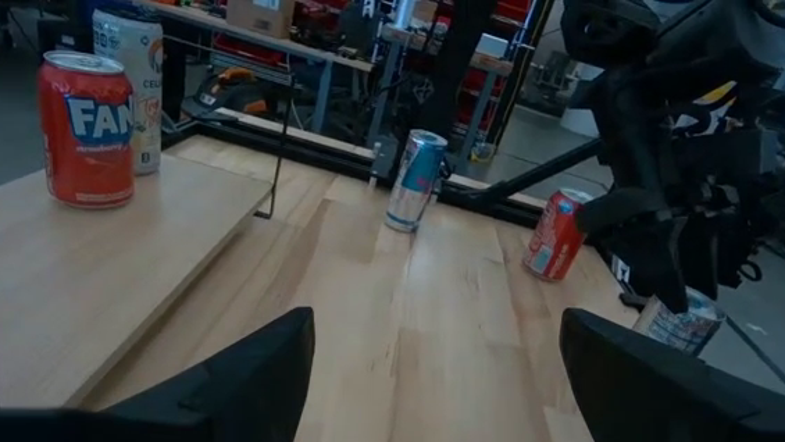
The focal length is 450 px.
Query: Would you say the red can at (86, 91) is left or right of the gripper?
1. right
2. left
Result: 2.
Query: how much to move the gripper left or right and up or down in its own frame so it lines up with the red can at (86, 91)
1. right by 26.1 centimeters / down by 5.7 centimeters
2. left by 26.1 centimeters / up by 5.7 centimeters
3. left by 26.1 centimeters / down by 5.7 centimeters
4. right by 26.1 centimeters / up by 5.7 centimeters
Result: 2.
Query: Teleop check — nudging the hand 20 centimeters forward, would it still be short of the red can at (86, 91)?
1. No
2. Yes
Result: 2.
